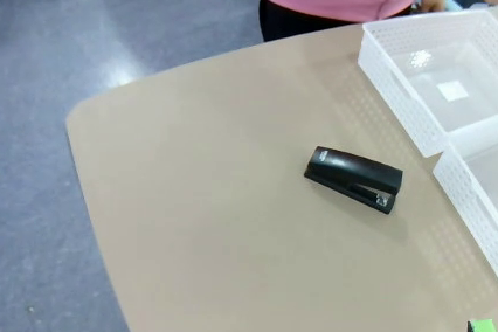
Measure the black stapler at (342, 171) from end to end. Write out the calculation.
Actual size ≈ 11.0 cm
Edges: (311, 159), (397, 193)
Size in the image = √((397 − 311)² + (193 − 159)²) = 92 px
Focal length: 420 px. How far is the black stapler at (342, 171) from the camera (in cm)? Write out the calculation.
Distance = focal length × actual size / size in the image = 420 × 11.0 / 92 = 50.2 cm
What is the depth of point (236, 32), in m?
1.87
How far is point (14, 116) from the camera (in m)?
1.51
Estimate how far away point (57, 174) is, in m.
1.45
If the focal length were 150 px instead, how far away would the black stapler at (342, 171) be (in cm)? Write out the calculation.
Distance = focal length × actual size / size in the image = 150 × 11.0 / 92 = 17.9 cm
